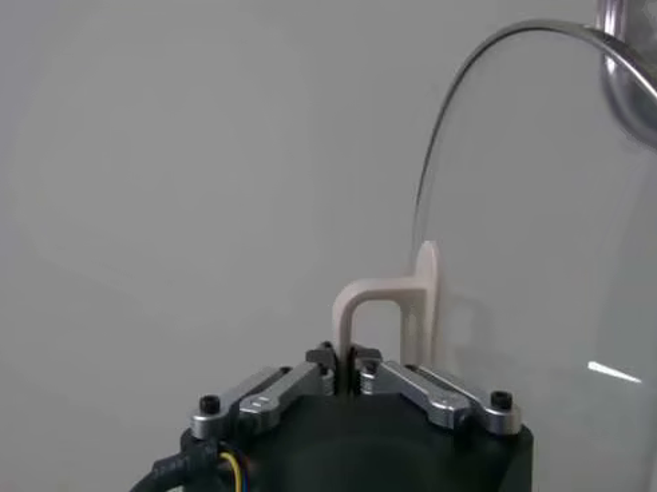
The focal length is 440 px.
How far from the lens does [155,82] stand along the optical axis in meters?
0.544

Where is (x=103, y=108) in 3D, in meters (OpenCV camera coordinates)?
(-0.286, -0.174, 0.551)

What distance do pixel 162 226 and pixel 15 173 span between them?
0.684ft

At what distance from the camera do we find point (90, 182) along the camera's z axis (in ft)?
1.861

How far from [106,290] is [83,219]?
99 millimetres

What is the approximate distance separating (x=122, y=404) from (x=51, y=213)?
11.12 inches

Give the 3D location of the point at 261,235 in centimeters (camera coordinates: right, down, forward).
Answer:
(-8.7, -1.3, 57.1)

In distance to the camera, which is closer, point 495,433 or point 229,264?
point 495,433

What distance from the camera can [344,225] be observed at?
0.562 meters

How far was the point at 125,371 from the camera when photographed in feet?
1.989

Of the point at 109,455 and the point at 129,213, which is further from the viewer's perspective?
the point at 109,455

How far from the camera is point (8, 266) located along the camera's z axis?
59.0cm

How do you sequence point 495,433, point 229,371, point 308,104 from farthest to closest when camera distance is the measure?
point 229,371, point 308,104, point 495,433

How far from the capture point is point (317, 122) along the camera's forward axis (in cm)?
54.6

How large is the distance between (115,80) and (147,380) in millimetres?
401

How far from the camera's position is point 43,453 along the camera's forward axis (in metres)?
0.626

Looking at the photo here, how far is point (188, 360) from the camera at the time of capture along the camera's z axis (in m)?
0.599

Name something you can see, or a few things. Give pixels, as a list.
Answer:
- lid handle [424, 297]
